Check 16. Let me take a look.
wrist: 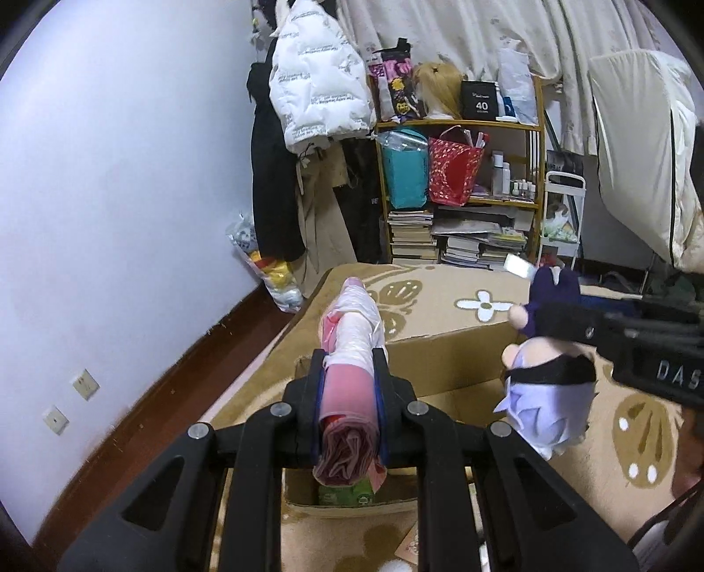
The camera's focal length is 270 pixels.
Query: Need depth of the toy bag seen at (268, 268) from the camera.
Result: approx. 114.3 centimeters
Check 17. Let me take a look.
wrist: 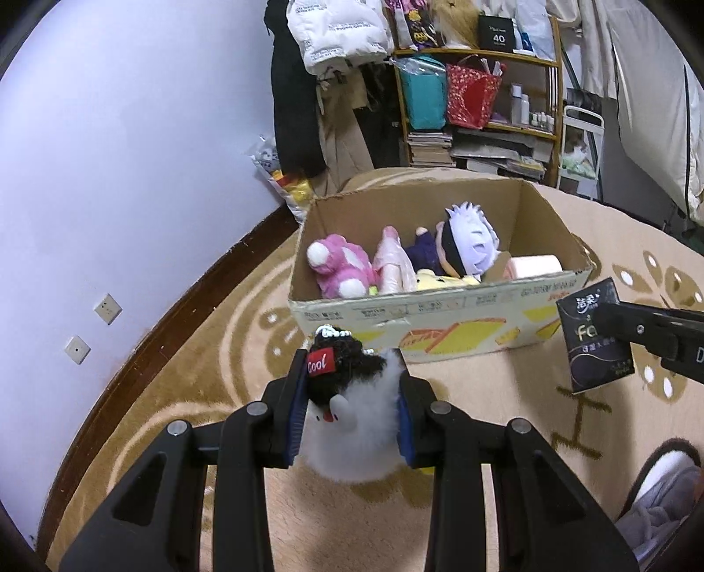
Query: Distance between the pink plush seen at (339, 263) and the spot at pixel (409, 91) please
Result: approx. 100.2 centimeters
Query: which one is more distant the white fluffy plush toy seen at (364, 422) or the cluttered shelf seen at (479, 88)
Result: the cluttered shelf
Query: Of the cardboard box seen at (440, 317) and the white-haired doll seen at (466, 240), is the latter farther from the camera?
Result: yes
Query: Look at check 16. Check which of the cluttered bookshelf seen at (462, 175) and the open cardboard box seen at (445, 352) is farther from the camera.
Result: the cluttered bookshelf
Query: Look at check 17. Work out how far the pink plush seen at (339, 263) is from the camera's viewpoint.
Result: approx. 23.6 centimeters
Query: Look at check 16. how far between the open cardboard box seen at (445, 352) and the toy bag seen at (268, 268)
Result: approx. 99.8 centimeters
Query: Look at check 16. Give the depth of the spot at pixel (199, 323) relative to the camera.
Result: approx. 103.5 centimeters
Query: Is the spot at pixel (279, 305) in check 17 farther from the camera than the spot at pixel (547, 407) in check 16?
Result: yes
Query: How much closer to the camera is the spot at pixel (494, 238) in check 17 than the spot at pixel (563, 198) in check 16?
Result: 74.3 centimeters
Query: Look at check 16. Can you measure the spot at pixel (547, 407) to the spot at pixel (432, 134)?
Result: approx. 110.2 centimeters
